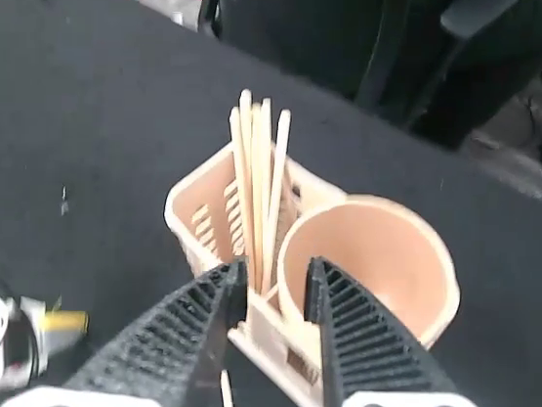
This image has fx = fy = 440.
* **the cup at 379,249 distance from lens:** 23 cm.
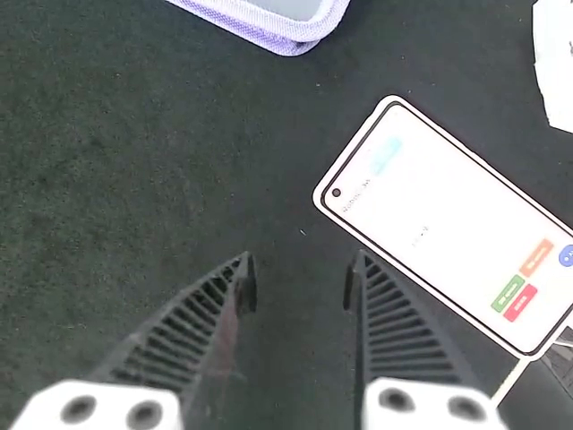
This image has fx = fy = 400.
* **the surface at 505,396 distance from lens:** 25 cm.
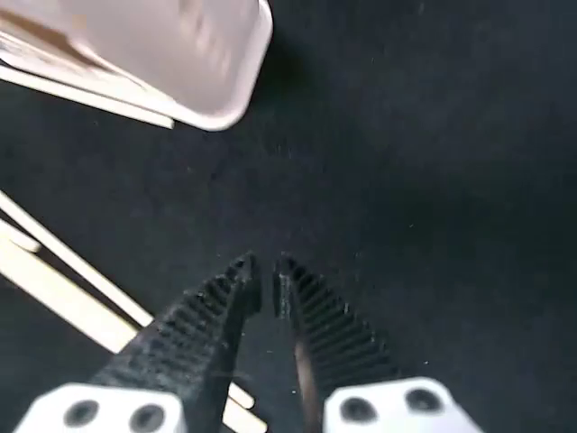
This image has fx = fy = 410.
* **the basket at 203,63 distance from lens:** 16 cm.
